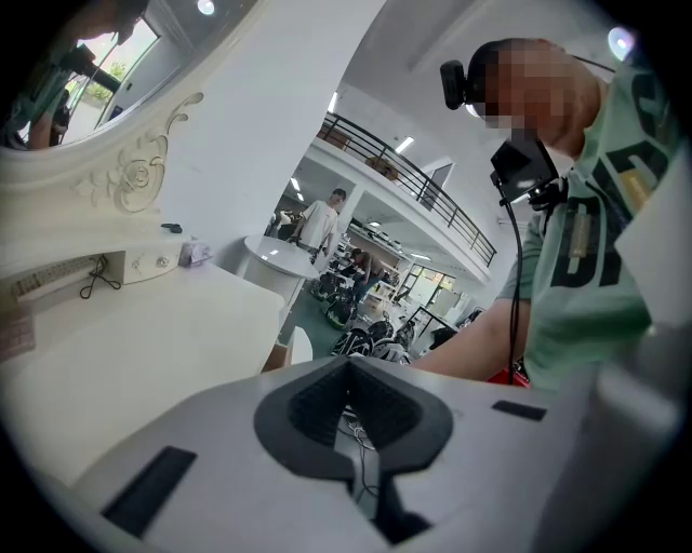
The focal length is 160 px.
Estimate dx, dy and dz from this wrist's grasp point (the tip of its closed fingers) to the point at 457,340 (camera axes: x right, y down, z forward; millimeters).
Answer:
(212, 73, 163)

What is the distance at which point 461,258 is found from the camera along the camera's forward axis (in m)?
4.238

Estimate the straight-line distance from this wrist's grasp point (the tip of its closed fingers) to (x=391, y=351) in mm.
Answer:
1725

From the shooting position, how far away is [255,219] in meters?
1.130

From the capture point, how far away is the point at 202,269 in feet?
1.262

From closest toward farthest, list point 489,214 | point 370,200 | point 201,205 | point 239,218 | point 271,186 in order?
point 201,205 → point 239,218 → point 271,186 → point 370,200 → point 489,214

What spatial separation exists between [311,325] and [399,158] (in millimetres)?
4188

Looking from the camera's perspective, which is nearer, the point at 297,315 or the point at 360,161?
the point at 297,315

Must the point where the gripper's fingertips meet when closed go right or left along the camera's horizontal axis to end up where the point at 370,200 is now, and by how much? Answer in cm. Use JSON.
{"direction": "right", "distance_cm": 57.0}

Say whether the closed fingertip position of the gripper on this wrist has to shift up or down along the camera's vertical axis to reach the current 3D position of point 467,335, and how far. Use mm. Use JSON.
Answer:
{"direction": "down", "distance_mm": 62}

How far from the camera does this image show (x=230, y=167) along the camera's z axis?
1.634ft

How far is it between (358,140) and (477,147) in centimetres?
343.3

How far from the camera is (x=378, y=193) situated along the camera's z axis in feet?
10.971

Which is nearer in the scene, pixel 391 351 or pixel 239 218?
pixel 239 218

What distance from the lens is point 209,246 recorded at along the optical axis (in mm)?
413

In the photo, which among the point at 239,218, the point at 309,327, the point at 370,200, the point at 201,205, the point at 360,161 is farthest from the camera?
the point at 370,200

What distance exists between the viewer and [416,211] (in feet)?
11.698

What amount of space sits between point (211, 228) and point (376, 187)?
346.6 cm

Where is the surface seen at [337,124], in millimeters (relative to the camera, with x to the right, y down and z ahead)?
(-186, -3388, 2847)

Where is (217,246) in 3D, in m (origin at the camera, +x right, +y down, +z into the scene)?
(-0.679, -0.159, 0.727)

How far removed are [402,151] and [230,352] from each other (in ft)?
19.800

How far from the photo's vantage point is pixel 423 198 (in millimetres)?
3667

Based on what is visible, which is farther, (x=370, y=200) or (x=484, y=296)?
(x=484, y=296)

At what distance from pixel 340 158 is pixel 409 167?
1834 millimetres

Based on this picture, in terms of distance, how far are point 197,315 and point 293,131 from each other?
119.1cm

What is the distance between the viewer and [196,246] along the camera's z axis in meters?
0.350

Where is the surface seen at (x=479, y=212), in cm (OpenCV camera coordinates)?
(428.8, -208.4, 419.8)
